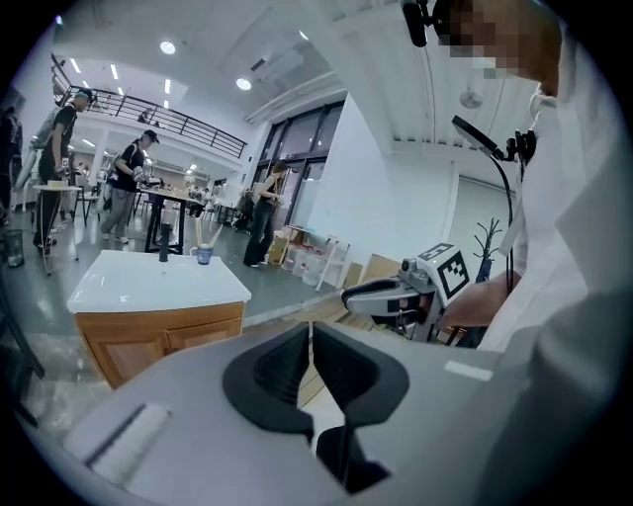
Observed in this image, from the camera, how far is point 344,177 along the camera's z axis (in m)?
2.657

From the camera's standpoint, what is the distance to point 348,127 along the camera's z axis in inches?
103.63

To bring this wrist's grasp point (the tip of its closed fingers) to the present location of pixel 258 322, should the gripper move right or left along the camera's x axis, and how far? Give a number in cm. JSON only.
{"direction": "left", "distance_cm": 47.3}

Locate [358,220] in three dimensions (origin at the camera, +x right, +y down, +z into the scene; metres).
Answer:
(0.782, -0.513, 2.465)

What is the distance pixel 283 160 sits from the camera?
4229 millimetres

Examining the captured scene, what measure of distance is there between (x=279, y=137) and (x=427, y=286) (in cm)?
619.6

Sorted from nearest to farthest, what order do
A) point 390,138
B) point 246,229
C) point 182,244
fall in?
point 182,244 → point 390,138 → point 246,229

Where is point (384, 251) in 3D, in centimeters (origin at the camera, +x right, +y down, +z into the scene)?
(110.6, 1.1, 218.1)

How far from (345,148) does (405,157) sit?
1.206 meters

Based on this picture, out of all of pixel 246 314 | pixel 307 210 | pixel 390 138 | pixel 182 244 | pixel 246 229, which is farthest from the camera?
pixel 246 229

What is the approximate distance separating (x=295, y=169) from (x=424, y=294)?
15.127 feet

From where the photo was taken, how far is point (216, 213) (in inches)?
212.12

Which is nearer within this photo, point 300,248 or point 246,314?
point 246,314

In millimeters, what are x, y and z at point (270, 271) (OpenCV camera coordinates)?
(-655, 319, 2255)

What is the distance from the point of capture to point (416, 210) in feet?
6.300

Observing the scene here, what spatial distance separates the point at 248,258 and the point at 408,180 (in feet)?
9.076

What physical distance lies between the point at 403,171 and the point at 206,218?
676.9 cm

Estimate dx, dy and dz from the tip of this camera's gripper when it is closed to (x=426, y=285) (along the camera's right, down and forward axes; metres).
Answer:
(0.148, -0.006, 0.063)

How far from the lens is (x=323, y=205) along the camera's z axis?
2.903 meters

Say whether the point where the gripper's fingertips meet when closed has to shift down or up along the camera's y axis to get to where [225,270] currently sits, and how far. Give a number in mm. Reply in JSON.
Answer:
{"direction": "down", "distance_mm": 44}

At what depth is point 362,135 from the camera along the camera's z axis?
244.0cm

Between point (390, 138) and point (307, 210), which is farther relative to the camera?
point (307, 210)

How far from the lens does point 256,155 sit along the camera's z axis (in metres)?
5.013

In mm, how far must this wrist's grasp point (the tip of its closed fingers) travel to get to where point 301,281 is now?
2196

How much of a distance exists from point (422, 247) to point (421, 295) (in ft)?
7.262

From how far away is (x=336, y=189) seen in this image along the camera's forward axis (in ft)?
9.010

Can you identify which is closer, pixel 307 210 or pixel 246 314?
pixel 246 314
